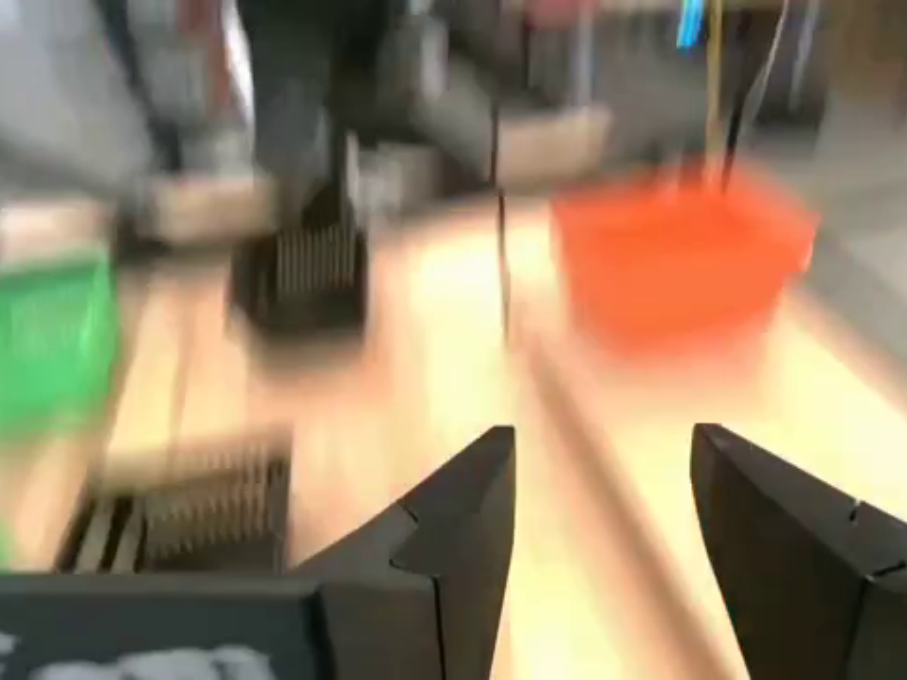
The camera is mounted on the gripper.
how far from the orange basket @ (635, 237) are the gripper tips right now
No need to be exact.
About 37 cm.
